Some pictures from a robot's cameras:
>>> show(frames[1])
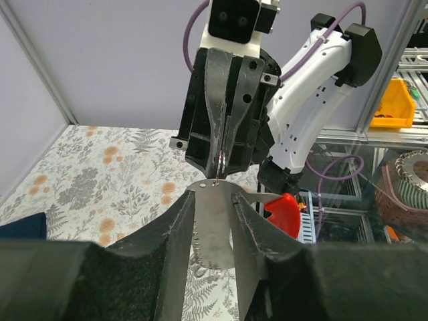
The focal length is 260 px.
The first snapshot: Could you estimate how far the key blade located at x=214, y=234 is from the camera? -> 0.158 metres
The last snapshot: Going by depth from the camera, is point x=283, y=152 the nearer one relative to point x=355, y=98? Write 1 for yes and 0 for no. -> 1
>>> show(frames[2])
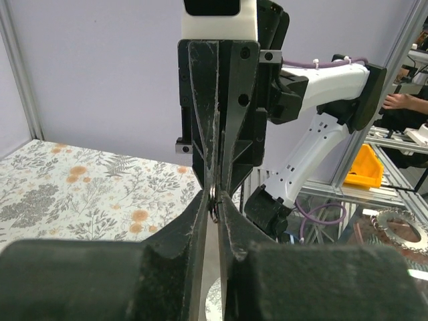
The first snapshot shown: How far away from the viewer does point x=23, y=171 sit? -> 0.812 metres
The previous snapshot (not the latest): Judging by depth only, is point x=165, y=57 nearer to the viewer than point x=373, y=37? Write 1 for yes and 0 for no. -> 0
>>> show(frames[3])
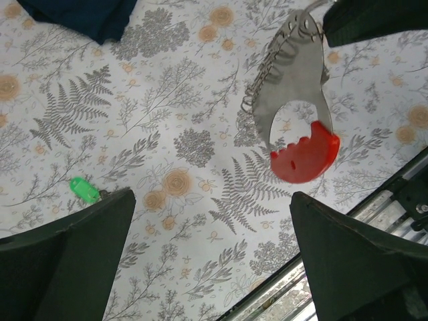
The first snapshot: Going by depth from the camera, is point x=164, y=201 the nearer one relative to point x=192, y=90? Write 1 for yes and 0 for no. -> 0
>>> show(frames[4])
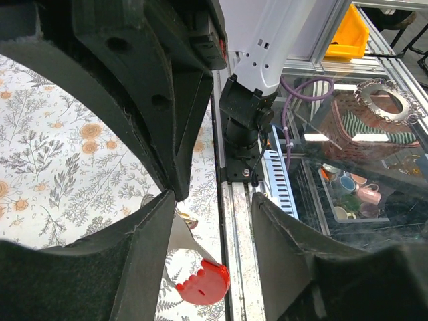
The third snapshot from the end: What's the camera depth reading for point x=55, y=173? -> 0.728 metres
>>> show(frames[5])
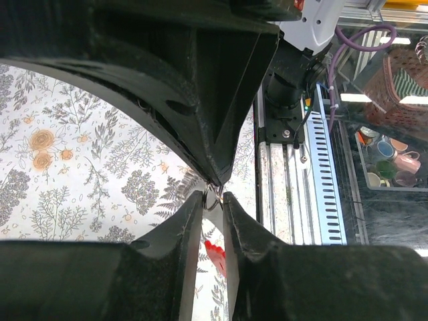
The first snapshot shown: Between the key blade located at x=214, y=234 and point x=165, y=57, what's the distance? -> 0.710 metres
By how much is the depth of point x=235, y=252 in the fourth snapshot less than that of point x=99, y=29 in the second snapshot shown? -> 0.291 metres
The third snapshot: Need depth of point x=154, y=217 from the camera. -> 0.367 metres
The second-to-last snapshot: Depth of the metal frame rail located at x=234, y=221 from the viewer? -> 0.438 metres
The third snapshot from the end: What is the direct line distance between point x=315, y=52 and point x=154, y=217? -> 0.307 metres
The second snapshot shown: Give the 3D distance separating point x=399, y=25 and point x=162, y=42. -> 0.584 metres
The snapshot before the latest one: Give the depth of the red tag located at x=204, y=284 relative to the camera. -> 0.200 metres
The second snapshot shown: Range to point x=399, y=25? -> 0.605 metres
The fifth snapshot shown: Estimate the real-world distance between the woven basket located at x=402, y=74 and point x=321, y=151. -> 0.287 metres
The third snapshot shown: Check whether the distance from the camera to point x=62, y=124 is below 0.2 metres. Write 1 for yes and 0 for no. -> 0
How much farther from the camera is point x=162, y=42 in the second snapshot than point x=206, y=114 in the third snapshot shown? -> 0.298 metres
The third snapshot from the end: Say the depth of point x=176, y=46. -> 0.422 metres
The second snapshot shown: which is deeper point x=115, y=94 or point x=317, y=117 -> Point x=115, y=94
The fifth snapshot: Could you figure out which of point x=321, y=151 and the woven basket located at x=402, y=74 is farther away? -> The woven basket located at x=402, y=74
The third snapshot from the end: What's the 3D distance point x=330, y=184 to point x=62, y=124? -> 0.413 metres
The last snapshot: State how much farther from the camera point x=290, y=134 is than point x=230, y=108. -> 0.354 metres
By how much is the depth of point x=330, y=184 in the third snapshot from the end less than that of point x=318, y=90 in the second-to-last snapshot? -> 0.281 metres
